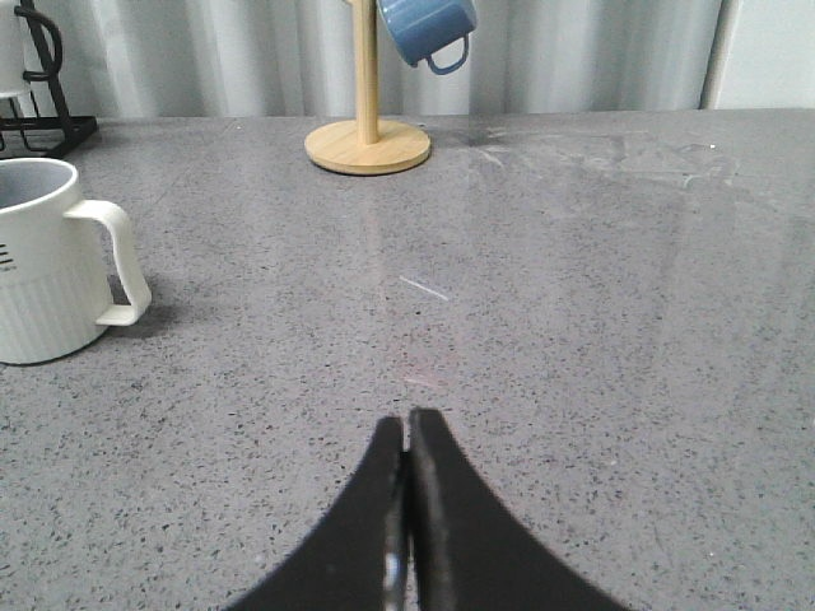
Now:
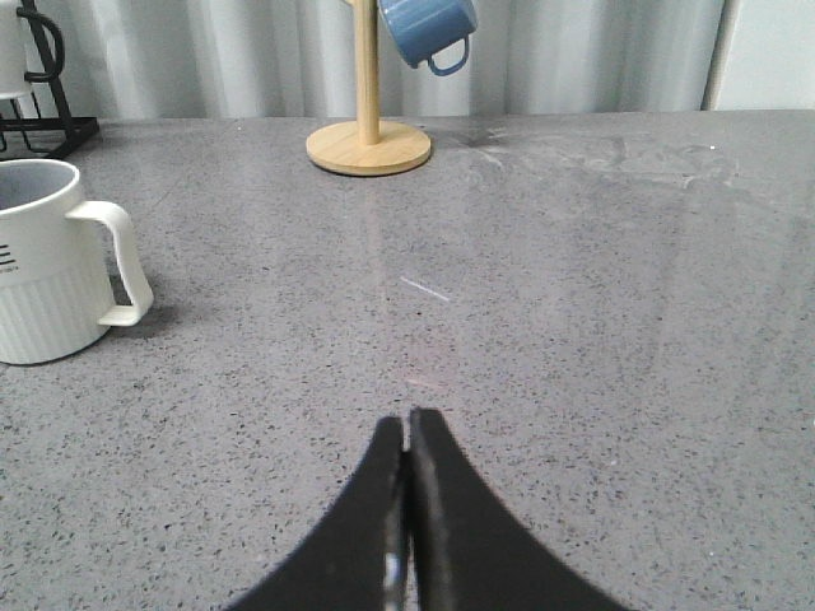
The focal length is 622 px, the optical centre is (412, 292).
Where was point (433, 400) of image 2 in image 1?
[432, 400]
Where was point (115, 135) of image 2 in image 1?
[113, 134]
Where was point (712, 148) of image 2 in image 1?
[712, 147]
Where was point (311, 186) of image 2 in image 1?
[310, 185]
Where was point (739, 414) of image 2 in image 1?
[739, 413]
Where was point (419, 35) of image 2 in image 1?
[418, 34]
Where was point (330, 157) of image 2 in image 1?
[329, 156]
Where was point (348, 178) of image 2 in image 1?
[347, 177]
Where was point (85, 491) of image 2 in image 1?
[83, 492]
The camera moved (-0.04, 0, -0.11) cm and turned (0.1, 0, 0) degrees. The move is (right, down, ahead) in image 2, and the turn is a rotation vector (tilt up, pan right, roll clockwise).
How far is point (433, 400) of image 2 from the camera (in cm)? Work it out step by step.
Same point in image 1: (432, 400)
Lens distortion: small
Without the rotation = (432, 400) rotated by (-0.1, 0, 0) degrees = (432, 401)
Parallax in x = 432 - 433 = -1 px, too small to triangulate
Depth: about 31.9 cm
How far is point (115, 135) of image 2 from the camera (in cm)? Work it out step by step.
Same point in image 1: (113, 134)
Lens distortion: small
Without the rotation = (113, 134) rotated by (-0.1, 0, 0) degrees = (113, 135)
Parallax in x = 113 - 115 = -2 px, too small to triangulate
Depth: about 69.2 cm
